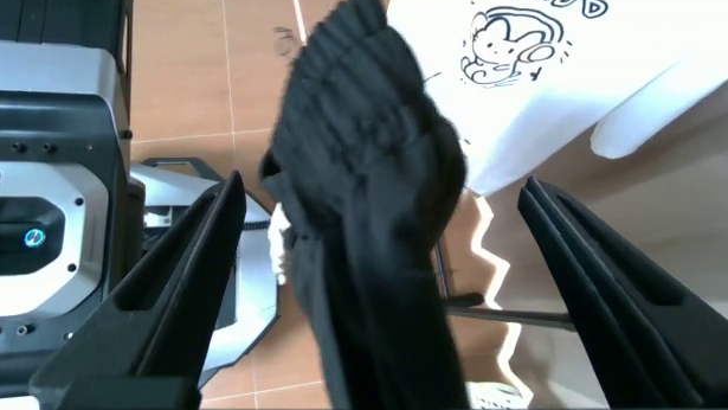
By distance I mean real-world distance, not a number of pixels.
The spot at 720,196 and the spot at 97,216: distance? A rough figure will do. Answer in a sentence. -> In the real scene, the spot at 720,196 and the spot at 97,216 are separated by 80 cm, point to point.
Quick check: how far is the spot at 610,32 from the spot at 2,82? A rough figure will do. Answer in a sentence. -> The spot at 2,82 lies at a distance from the spot at 610,32 of about 70 cm.
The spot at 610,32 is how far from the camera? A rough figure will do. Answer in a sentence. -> From the lens, the spot at 610,32 is about 51 cm away.
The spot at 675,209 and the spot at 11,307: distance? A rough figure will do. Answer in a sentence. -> Going straight from the spot at 675,209 to the spot at 11,307 covers 88 cm.
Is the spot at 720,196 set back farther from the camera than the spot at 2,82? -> Yes
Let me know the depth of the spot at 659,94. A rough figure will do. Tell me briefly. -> The spot at 659,94 sits 49 cm from the camera.
